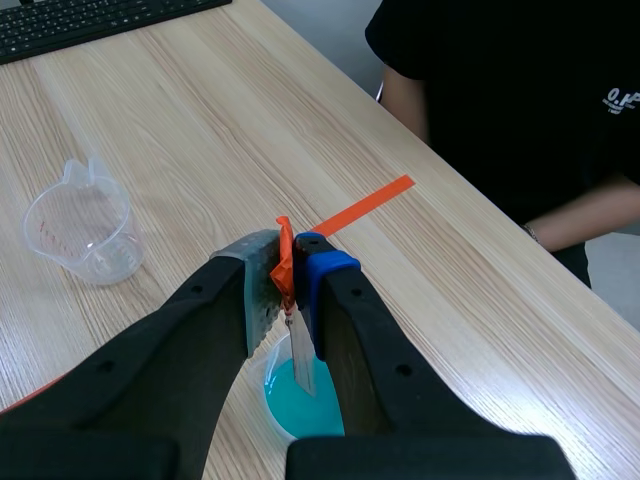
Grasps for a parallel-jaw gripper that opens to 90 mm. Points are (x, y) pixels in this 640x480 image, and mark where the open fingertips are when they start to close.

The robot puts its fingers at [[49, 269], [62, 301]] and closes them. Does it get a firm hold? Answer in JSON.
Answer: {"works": false, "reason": "finger_hits_object"}

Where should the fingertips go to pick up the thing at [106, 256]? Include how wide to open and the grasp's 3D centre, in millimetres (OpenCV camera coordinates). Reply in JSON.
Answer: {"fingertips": [[96, 213], [134, 190]], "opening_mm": 44, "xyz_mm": [-221, -38, 408]}

